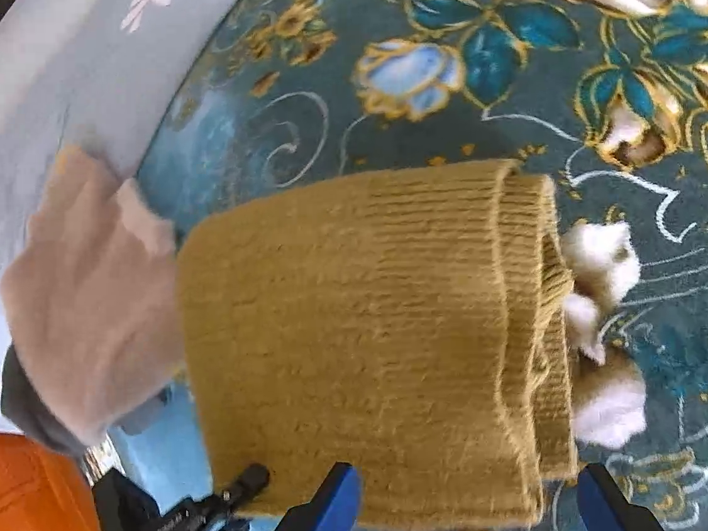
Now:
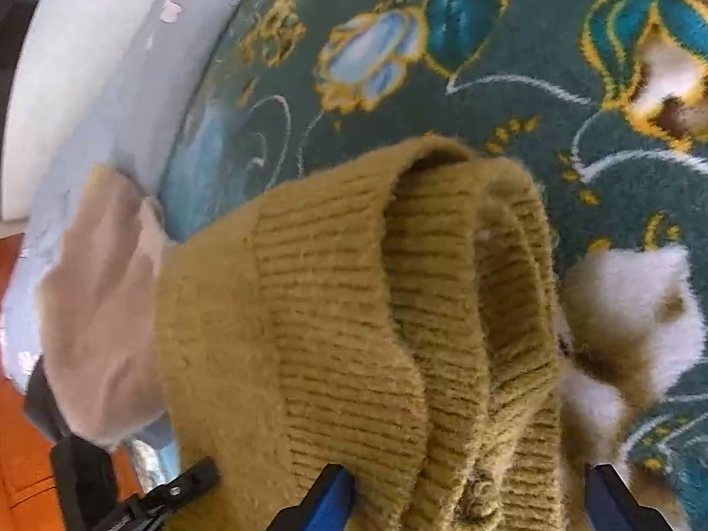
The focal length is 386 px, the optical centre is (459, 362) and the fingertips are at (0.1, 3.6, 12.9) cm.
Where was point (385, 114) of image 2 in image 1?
[430, 126]
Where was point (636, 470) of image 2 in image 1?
[608, 348]
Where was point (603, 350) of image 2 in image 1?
[584, 279]
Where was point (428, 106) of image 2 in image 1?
[466, 126]
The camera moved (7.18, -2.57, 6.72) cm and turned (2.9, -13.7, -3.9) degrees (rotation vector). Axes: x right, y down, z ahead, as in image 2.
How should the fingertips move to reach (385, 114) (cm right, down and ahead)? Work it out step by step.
Same point in image 1: (430, 126)
Lens distortion: large, but it mostly cancels out here
Without the rotation = (430, 126) rotated by (-2.9, 13.7, 3.9) degrees = (538, 150)
Parallax in x = 538 - 385 = 153 px
Pixels from centre = 538 - 459 = 79 px
Depth = (focal length × move right - pixels from centre × move ahead) / parallax = (386 × 7.18 - 79 × 6.72) / 153 = (2771.48 - 530.88) / 153 = 2240.6 / 153 = 14.6 cm
Right of the camera ≈ -3.3 cm
Down from the camera ≈ -11.3 cm
From the fingertips = (right, down, depth) - fingertips = (-3.3, -11.3, 14.6) - (0.1, 3.6, 12.9) = (-3.4, -14.9, 1.7) cm
Between the fingers? no
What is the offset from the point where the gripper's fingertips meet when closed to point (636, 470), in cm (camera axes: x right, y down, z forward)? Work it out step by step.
Same point in image 1: (608, 348)
Lens distortion: large, but it mostly cancels out here
Without the rotation = (608, 348) rotated by (-2.9, 13.7, 3.9) degrees = (727, 382)
Parallax in x = 727 - 636 = 91 px
Pixels from centre = 727 - 459 = 268 px
Depth = (focal length × move right - pixels from centre × move ahead) / parallax = (386 × 7.18 - 268 × 6.72) / 91 = (2771.48 - 1800.96) / 91 = 970.52 / 91 = 10.7 cm
Right of the camera ≈ 5.5 cm
Down from the camera ≈ 3.3 cm
From the fingertips = (right, down, depth) - fingertips = (5.5, 3.3, 10.7) - (0.1, 3.6, 12.9) = (5.4, -0.3, -2.2) cm
Between the fingers? no
